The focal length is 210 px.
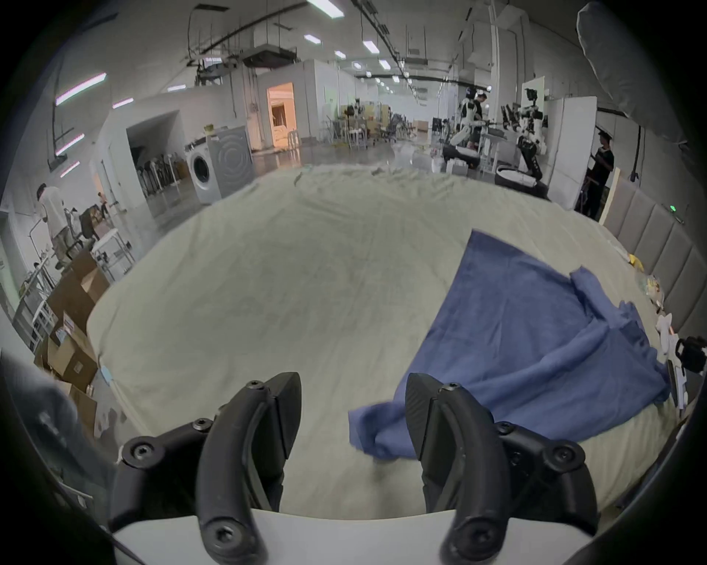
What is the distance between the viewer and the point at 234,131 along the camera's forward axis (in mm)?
1687

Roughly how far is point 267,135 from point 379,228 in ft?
25.121

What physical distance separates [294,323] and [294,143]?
677.5 cm

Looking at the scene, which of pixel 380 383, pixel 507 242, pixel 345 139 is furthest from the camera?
pixel 345 139

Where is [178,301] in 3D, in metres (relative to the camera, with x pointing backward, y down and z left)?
(-0.316, 0.035, 0.343)

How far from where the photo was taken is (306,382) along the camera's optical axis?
225mm

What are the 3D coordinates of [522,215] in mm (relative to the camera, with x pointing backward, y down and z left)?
(-565, -243, -603)

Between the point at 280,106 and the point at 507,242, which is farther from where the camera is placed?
the point at 280,106

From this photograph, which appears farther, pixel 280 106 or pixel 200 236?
pixel 280 106

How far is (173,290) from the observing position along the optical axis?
1.109ft

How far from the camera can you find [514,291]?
1.006ft

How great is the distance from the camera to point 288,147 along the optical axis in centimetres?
527.5

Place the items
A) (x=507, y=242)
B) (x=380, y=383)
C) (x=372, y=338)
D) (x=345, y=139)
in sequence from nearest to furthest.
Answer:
(x=380, y=383) → (x=372, y=338) → (x=507, y=242) → (x=345, y=139)

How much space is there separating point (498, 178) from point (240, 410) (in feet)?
10.218

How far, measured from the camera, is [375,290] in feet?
1.072

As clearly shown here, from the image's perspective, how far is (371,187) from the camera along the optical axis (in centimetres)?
68.4

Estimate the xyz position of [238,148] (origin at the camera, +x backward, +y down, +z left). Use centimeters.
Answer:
(-183.9, -154.0, 131.7)

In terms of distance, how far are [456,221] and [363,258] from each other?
0.294 meters

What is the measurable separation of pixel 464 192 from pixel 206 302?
85.3 centimetres

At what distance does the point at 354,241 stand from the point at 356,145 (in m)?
5.223

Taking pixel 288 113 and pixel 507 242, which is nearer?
pixel 507 242

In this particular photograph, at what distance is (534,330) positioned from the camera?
0.245 meters

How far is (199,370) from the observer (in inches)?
8.80
